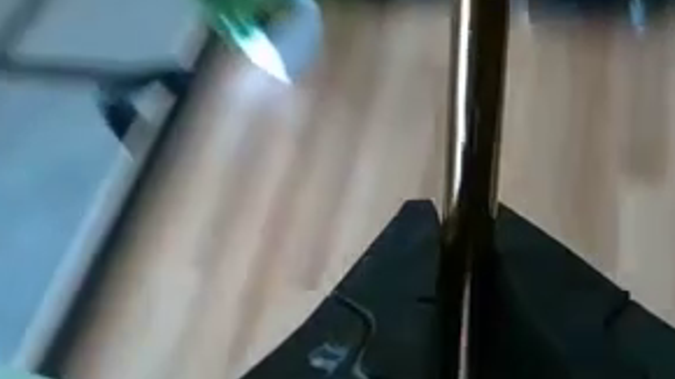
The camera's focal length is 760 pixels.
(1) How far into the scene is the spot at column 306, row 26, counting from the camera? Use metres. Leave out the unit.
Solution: 0.721
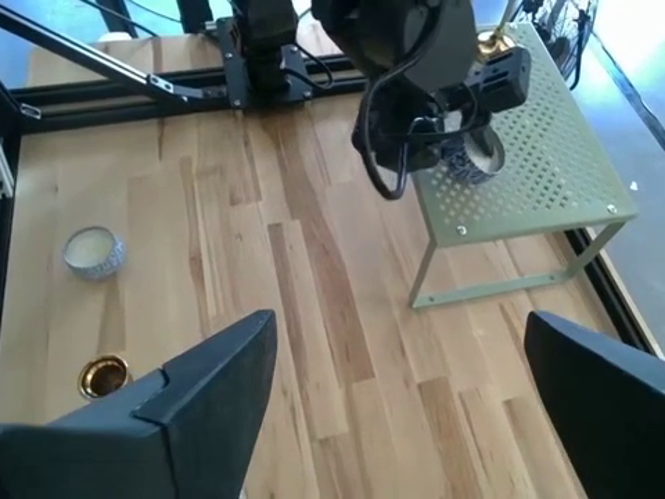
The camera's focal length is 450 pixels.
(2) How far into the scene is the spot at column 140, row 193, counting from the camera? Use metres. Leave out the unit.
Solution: 0.643
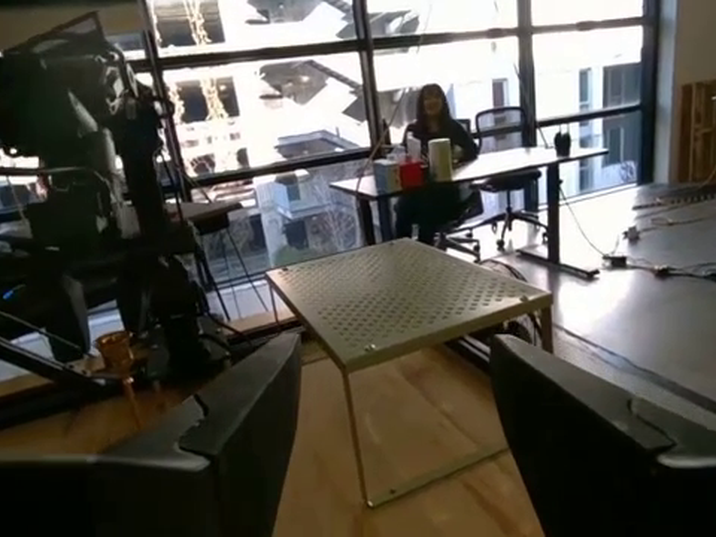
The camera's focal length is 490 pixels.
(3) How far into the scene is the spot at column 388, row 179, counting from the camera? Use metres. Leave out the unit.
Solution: 2.576
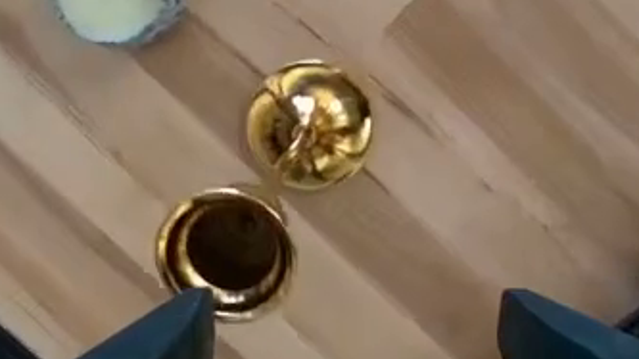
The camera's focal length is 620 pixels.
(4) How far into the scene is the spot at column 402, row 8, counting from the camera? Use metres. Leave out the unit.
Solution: 0.315
